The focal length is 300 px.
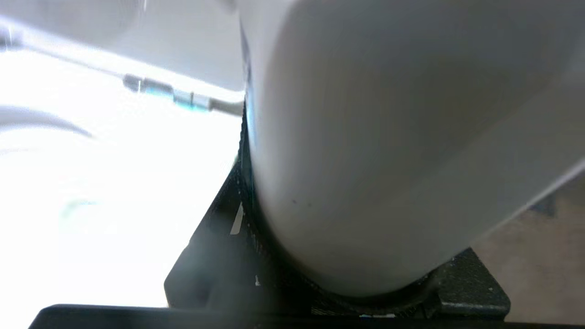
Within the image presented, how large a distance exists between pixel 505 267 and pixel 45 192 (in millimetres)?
1047

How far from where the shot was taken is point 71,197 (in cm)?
42.3

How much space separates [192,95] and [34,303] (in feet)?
1.19

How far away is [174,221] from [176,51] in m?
0.17

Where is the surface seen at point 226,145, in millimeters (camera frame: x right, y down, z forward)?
(-79, -20, 347)

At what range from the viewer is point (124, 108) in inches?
13.08

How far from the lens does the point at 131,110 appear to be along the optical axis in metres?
0.33

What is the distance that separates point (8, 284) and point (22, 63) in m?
0.30

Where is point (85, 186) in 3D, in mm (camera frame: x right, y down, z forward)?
(-288, 34, 400)

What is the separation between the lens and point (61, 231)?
43.2cm

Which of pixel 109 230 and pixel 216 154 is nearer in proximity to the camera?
pixel 216 154

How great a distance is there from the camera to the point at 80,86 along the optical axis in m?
0.33

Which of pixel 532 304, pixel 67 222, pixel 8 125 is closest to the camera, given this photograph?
pixel 8 125

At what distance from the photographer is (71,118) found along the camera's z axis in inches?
12.45

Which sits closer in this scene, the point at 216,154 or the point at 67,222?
the point at 216,154

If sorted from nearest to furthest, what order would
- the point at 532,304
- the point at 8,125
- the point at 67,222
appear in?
the point at 8,125, the point at 67,222, the point at 532,304

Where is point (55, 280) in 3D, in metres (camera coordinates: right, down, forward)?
(-0.340, 0.170, 0.410)

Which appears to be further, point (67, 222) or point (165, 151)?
point (67, 222)

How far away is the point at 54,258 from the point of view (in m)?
0.42

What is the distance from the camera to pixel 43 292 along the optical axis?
398 mm

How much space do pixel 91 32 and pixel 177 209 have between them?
186 millimetres

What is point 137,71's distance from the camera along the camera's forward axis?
296 millimetres
